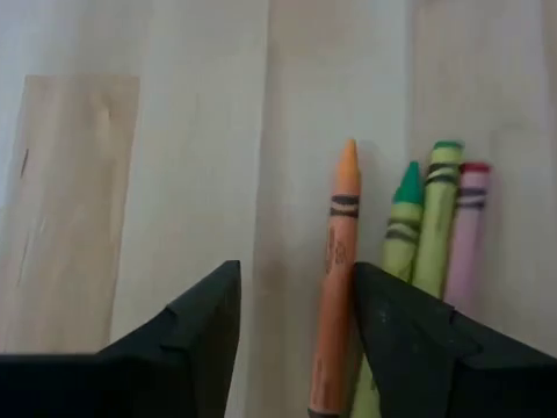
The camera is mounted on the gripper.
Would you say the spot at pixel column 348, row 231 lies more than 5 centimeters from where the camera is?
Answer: yes
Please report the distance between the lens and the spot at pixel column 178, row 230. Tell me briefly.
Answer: Roughly 11.9 centimeters from the viewpoint.
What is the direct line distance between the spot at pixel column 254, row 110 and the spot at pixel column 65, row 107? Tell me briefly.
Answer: Just about 6.7 centimeters.
